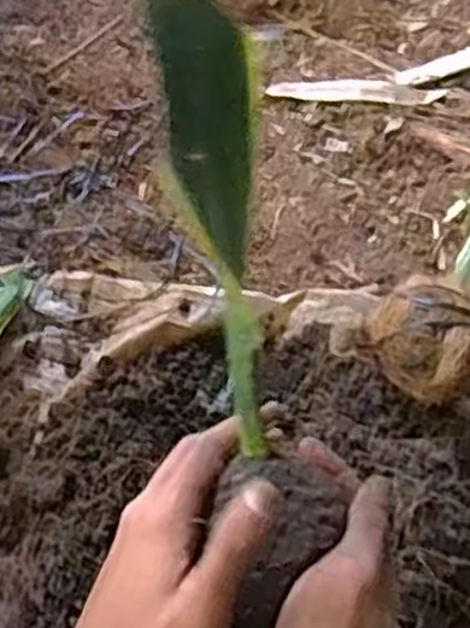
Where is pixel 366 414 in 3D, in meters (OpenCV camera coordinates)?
(0.121, 0.091, 0.866)

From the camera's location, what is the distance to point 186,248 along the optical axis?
0.97 m

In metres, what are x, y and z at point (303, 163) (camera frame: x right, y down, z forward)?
(0.080, -0.178, 1.057)

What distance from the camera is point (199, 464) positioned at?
0.43 meters

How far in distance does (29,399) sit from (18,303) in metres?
0.10

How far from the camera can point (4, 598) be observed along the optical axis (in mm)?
722

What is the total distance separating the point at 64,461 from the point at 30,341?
0.17 metres

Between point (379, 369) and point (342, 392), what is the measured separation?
0.142 feet

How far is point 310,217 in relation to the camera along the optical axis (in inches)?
39.88

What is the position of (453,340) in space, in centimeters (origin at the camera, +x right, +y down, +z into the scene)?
(19.3, 2.2, 82.7)

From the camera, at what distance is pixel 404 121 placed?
109.0cm

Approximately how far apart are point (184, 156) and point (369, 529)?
0.619ft

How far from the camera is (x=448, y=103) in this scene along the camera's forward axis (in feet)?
3.57

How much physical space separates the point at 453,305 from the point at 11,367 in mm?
418

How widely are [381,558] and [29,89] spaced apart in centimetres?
80.9

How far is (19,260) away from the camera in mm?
915

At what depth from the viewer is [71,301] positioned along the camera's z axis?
0.92 metres

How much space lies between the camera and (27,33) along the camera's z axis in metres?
1.11
